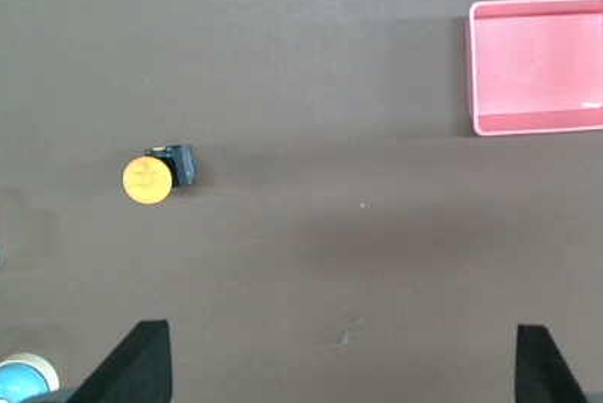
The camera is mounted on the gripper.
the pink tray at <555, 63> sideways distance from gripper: right: 17.0 cm
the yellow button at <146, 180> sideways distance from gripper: left: 17.9 cm
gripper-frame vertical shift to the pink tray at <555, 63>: up: 7.3 cm
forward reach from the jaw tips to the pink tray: 39.3 cm
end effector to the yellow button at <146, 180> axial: 30.5 cm
